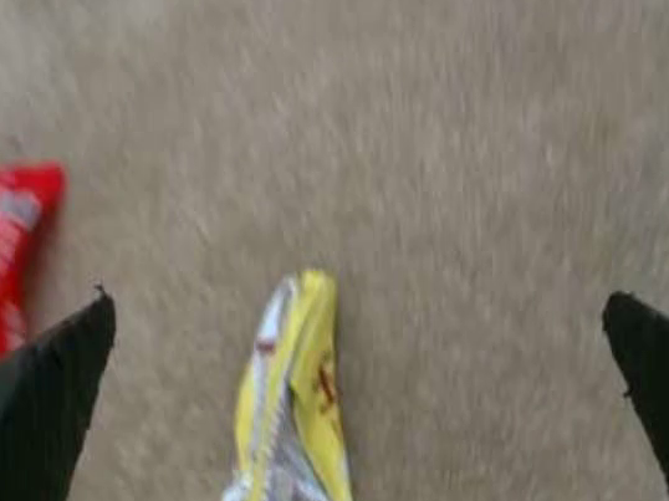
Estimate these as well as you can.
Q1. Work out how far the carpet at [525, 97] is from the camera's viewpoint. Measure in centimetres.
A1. about 24.6 centimetres

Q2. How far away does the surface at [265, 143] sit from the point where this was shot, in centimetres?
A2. about 27.8 centimetres

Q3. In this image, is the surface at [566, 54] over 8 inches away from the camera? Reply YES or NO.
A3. YES

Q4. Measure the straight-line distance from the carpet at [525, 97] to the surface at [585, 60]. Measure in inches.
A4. about 1.0 inches

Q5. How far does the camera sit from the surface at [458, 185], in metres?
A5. about 0.243 metres

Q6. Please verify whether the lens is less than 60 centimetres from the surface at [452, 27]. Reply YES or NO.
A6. YES

